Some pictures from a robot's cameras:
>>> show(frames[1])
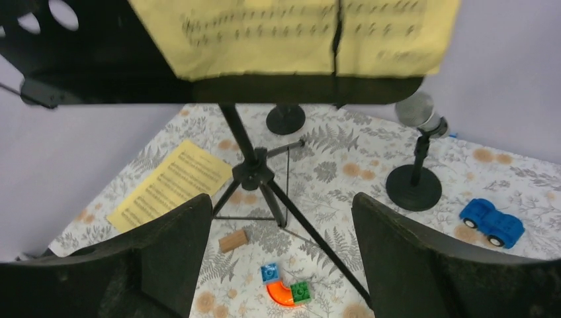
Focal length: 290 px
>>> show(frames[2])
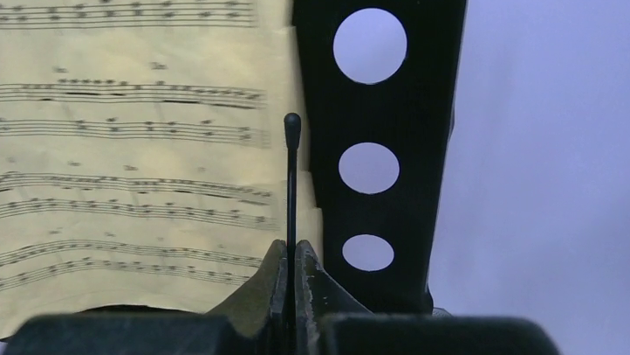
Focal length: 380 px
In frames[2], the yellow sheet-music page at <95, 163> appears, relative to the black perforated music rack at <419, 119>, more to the left.
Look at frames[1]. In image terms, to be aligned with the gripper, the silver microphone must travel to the left.
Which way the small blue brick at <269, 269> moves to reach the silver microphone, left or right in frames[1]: right.
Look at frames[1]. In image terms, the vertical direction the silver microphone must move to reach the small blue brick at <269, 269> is down.
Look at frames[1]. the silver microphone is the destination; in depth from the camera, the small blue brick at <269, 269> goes closer
